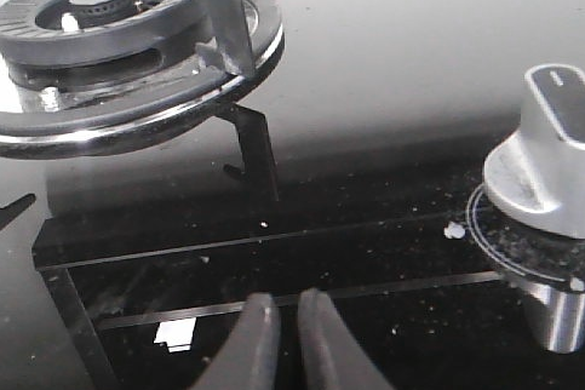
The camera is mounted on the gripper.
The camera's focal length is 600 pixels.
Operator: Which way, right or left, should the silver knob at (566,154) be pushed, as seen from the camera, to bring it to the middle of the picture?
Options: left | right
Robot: left
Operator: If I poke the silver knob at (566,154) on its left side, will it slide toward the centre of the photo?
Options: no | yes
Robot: no
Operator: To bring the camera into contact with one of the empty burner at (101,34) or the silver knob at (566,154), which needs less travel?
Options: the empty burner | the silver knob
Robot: the silver knob
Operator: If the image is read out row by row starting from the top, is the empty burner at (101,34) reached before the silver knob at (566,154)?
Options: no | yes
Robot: yes
